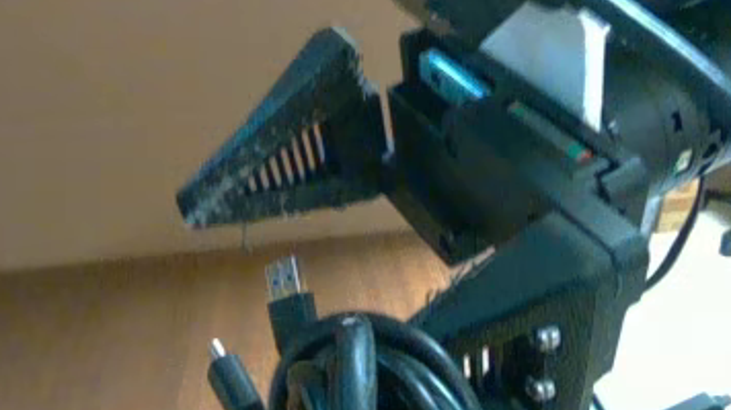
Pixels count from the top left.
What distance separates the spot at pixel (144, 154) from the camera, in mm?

Approximately 816 mm.

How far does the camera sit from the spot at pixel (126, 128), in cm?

Maybe 79.9 cm.

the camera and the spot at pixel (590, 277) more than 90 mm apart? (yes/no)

yes

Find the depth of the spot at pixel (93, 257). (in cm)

The spot at pixel (93, 257) sits about 86.9 cm away.

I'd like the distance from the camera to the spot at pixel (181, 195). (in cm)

Roughly 22.2 cm from the viewpoint.

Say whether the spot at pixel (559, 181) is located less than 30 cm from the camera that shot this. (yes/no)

yes

